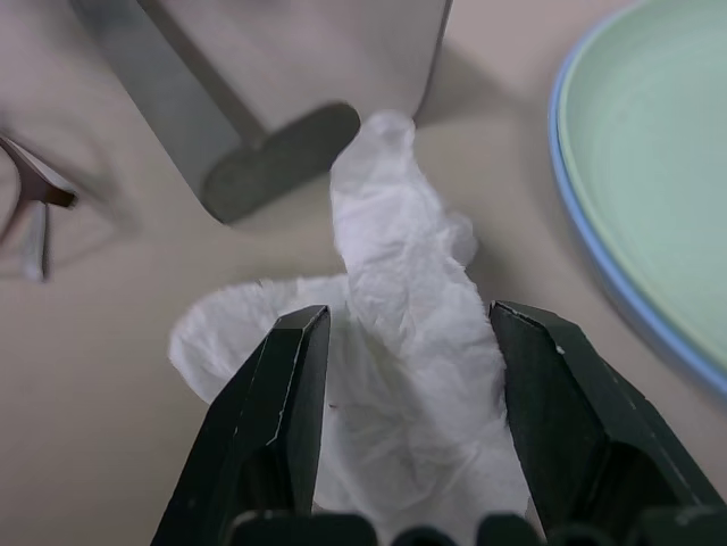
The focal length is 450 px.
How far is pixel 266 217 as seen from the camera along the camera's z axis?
0.458ft

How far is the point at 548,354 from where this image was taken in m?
0.076

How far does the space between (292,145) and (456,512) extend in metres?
0.103

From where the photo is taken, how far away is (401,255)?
10.7cm

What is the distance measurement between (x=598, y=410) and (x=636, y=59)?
0.525 feet

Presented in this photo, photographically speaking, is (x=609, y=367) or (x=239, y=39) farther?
(x=239, y=39)

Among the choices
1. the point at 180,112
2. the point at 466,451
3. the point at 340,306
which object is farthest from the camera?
the point at 180,112

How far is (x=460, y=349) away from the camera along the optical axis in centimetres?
9.4

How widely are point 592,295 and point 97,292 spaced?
142 mm

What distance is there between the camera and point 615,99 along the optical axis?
0.160 m

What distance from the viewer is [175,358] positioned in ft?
0.368

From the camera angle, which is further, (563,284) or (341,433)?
(563,284)

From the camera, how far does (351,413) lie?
3.98 inches

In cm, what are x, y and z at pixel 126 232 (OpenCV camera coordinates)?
(-7.1, -1.2, 13.8)

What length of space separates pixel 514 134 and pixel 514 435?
106mm

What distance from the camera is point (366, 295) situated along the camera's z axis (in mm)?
107

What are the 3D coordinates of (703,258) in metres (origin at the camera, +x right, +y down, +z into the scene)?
(0.103, -0.004, 0.132)

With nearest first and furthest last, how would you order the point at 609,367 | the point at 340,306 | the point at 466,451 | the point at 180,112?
the point at 609,367, the point at 466,451, the point at 340,306, the point at 180,112

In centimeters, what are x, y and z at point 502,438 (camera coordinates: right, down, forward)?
(3.0, 3.4, 9.1)

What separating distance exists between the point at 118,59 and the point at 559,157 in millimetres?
150

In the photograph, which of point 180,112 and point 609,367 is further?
point 180,112

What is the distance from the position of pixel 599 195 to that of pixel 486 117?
0.046 m

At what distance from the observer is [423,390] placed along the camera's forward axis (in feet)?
0.313
